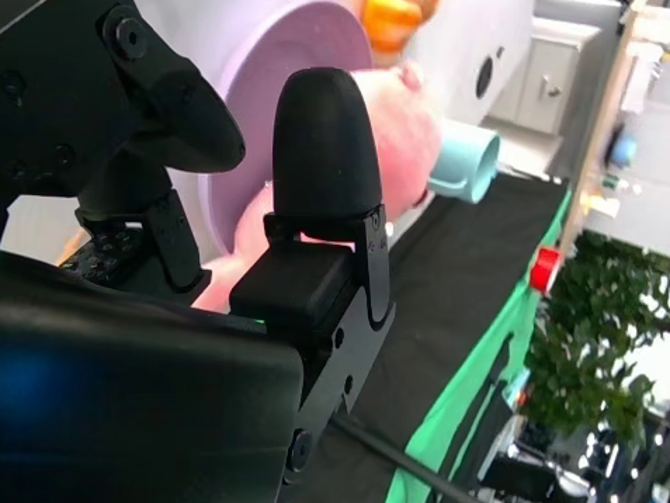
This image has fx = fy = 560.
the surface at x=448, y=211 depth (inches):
43.6
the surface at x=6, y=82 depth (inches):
2.8
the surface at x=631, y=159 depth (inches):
83.7
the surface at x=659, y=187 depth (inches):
83.7
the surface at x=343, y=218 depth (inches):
5.4
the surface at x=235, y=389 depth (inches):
3.2
